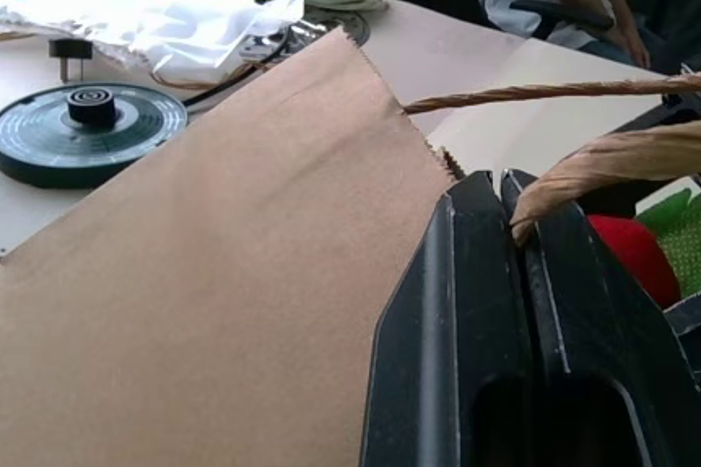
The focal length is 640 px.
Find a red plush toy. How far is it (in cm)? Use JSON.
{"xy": [630, 240], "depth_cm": 12.0}
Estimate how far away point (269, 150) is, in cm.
15.5
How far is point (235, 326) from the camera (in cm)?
12.5
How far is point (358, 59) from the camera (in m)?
0.159
